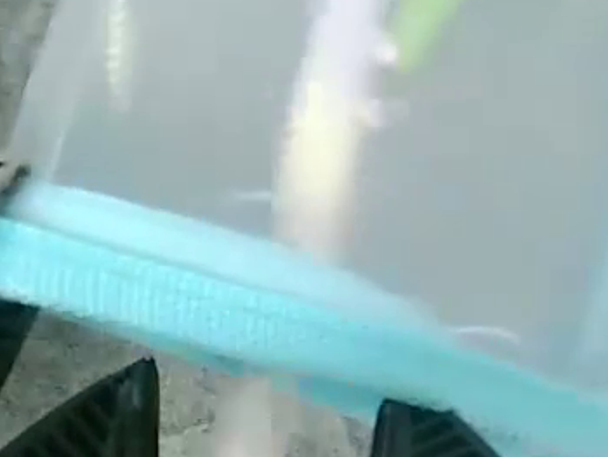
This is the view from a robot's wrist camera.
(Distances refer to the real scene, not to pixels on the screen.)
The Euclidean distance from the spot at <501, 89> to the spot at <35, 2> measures five inches.
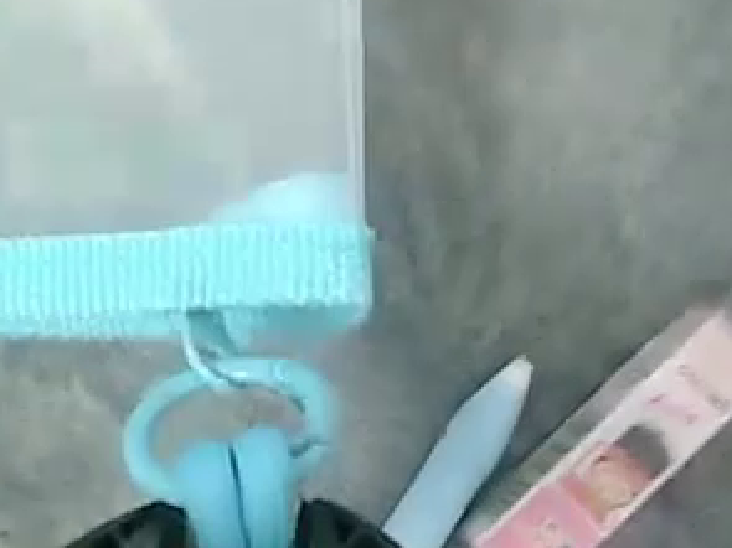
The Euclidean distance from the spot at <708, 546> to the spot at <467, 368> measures two inches.
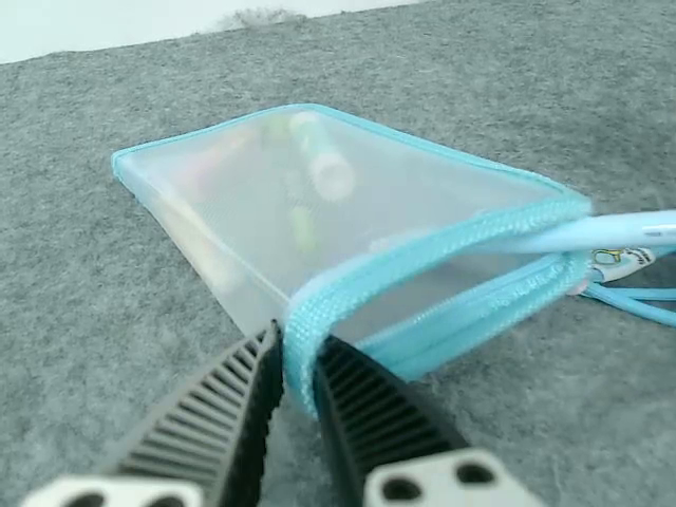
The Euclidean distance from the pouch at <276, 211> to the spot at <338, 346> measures five inches.
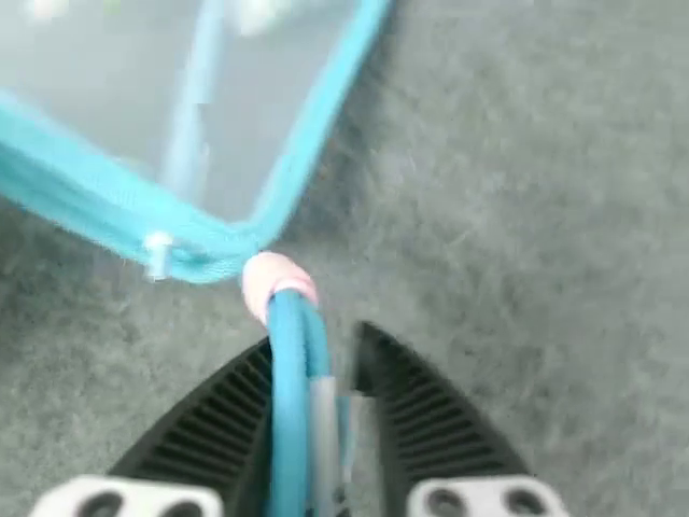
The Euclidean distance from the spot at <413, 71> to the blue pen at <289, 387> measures nine inches.
